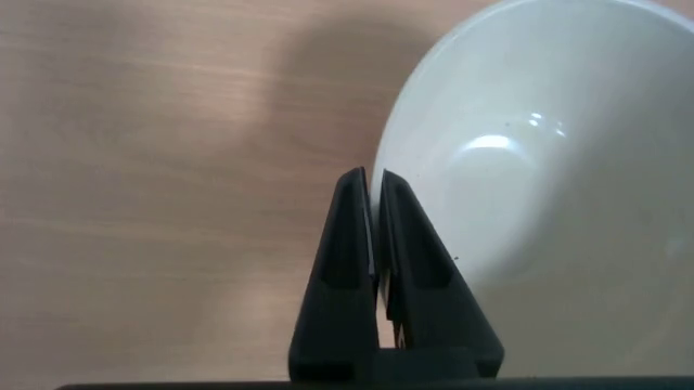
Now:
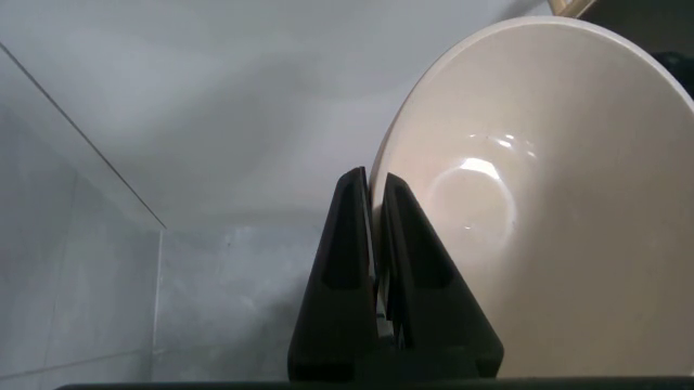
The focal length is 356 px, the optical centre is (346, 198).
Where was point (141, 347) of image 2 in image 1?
out of view
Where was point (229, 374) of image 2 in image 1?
out of view
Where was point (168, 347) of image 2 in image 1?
out of view
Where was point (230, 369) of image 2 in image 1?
out of view
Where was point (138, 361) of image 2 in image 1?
out of view
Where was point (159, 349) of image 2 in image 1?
out of view
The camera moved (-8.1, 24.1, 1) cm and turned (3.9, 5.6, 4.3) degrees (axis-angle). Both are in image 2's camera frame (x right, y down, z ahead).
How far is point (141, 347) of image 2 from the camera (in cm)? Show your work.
Match in image 1: out of view, so can't triangulate
Depth by eye: about 60.2 cm
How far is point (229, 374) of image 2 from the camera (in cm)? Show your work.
Match in image 1: out of view, so can't triangulate
Depth by eye: about 68.1 cm
